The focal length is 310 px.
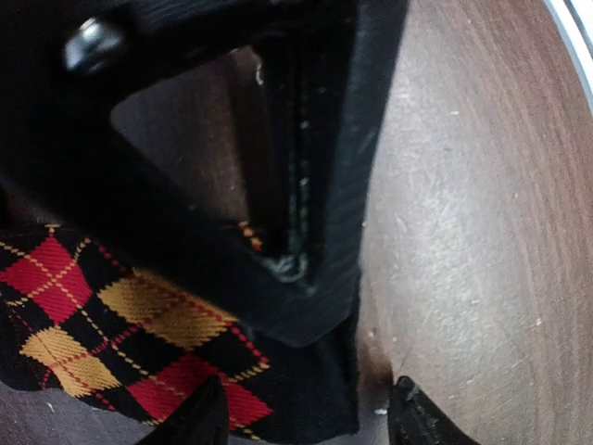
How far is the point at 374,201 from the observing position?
96 mm

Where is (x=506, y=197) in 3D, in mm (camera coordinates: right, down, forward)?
(70, -12, 93)

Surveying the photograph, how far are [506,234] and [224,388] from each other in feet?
0.363

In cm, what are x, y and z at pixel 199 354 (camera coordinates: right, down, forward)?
(-3.4, 4.0, 9.3)

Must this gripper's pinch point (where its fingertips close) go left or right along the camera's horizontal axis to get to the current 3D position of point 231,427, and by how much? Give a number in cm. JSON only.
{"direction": "left", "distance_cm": 2.8}

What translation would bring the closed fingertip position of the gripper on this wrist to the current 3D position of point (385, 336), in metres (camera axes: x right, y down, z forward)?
(0.026, -0.018, 0.004)

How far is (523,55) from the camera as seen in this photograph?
0.294 feet

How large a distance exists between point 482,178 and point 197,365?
0.375 ft

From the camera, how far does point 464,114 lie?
3.65 inches

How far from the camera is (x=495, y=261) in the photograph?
9.4 centimetres

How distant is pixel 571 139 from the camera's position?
0.090 meters

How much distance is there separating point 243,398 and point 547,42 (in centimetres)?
18.6

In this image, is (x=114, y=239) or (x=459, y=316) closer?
(x=114, y=239)

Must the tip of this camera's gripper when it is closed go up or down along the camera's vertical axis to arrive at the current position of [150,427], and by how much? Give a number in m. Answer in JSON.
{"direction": "down", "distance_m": 0.030}

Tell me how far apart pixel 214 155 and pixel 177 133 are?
1.7 cm

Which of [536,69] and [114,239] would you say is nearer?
[114,239]

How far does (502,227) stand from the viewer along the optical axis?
0.094 metres

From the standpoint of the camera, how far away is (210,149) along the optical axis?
0.097 m

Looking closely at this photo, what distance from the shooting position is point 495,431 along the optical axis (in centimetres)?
9.7

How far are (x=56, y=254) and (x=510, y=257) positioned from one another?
6.70 inches

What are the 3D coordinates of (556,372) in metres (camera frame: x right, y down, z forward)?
(0.108, 0.060, 0.095)

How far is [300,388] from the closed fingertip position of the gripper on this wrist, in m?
0.004

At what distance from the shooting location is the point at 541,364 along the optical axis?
0.095m

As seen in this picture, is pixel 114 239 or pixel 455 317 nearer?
pixel 114 239

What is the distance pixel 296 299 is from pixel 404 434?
0.064 m
